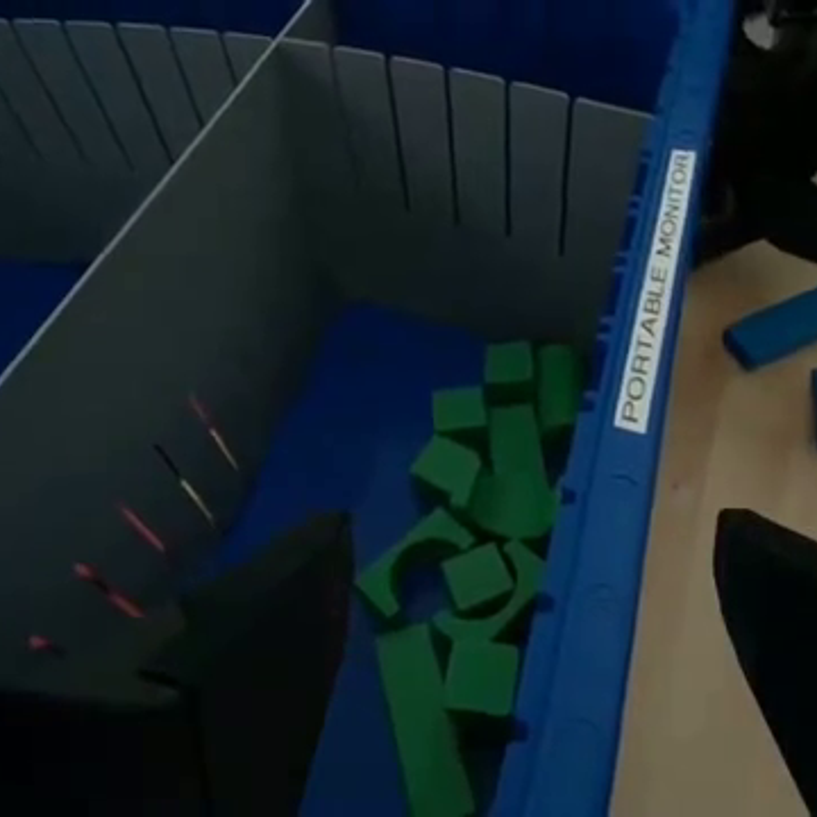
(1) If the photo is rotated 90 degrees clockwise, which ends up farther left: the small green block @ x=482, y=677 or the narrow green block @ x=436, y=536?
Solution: the small green block
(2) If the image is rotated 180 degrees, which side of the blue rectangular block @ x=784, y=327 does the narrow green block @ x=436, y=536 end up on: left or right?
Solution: right
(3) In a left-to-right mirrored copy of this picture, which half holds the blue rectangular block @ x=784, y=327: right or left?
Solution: left
